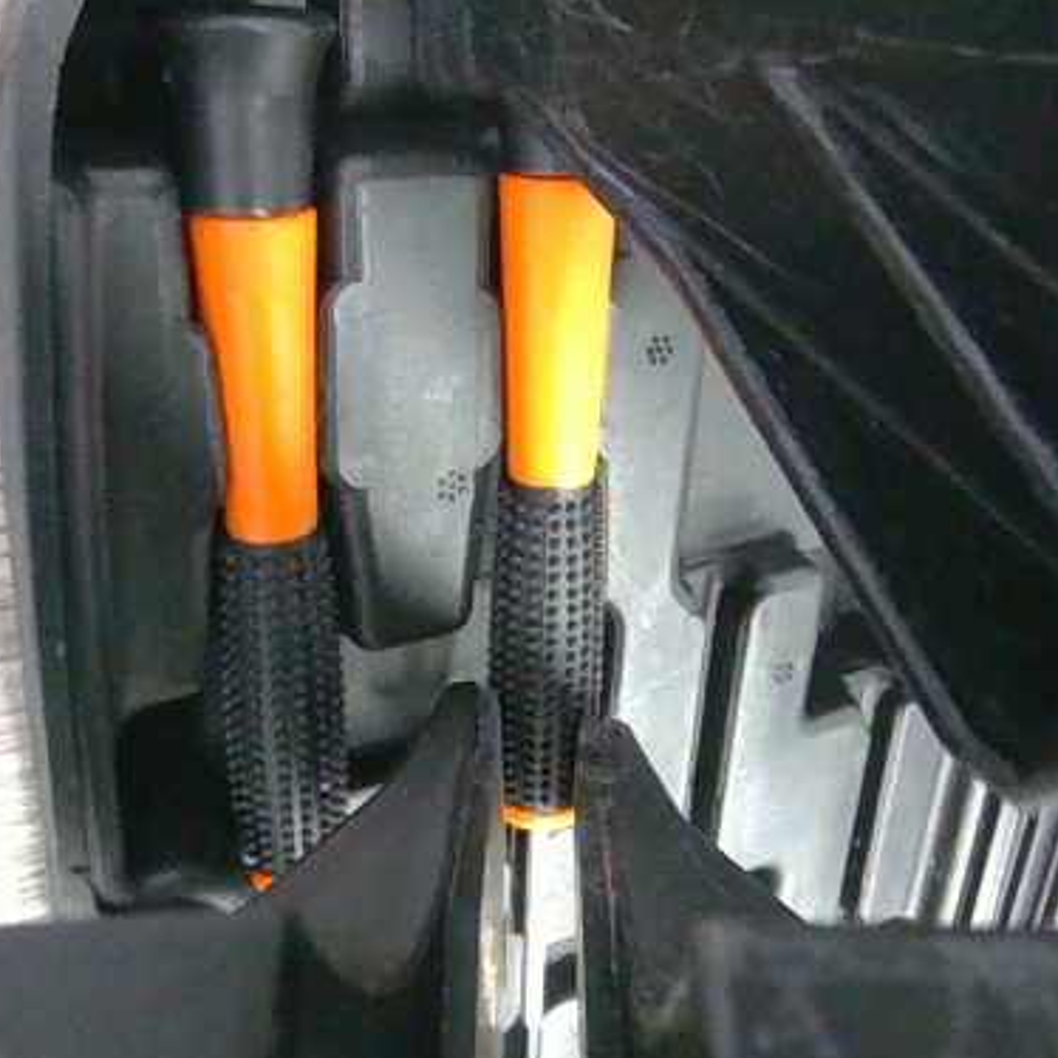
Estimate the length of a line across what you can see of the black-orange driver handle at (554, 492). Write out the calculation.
Physical span: about 1.1 cm
Edges: (503, 491), (605, 493)
Span in pixels = sqrt((605 - 503)^2 + (493 - 491)^2) = 102 px
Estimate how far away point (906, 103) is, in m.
0.075
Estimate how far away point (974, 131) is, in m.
0.072
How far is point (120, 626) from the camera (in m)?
0.117
